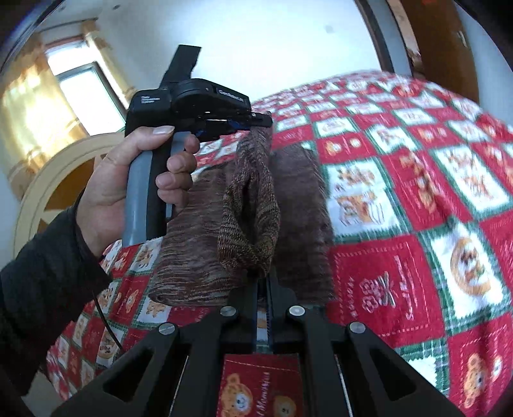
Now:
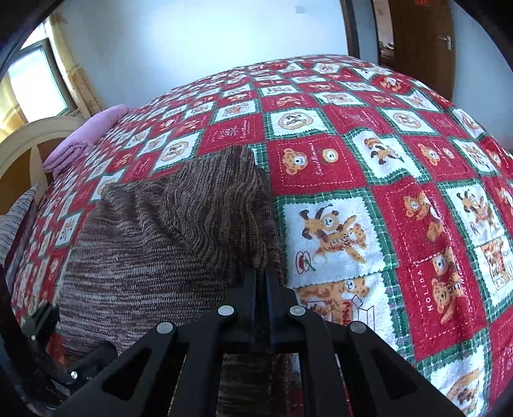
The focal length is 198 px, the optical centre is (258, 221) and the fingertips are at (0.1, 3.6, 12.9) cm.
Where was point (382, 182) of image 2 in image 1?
[387, 153]
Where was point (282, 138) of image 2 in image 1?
[325, 137]
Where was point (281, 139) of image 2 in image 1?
[325, 137]
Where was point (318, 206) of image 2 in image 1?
[347, 167]
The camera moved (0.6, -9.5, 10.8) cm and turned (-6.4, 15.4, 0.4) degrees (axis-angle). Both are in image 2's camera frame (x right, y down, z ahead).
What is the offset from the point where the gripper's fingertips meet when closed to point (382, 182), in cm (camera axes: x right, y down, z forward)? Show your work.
In image 1: (387, 153)
Lens distortion: too large to triangulate
Depth ≈ 16.1 cm
Right of the camera ≈ 12.0 cm
Down from the camera ≈ -3.7 cm
From the fingertips = (right, down, depth) − fingertips = (12.0, -3.7, 16.1) − (0.1, 3.6, 12.9) = (11.9, -7.3, 3.2) cm
Is that point where the fingertips would close? no
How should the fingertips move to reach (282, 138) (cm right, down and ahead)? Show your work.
In image 1: (325, 137)
Lens distortion: too large to triangulate
Depth ≈ 23.3 cm
Right of the camera ≈ 3.1 cm
Down from the camera ≈ -10.5 cm
From the fingertips = (right, down, depth) − fingertips = (3.1, -10.5, 23.3) − (0.1, 3.6, 12.9) = (3.0, -14.1, 10.4) cm
Is that point where the fingertips would close? no
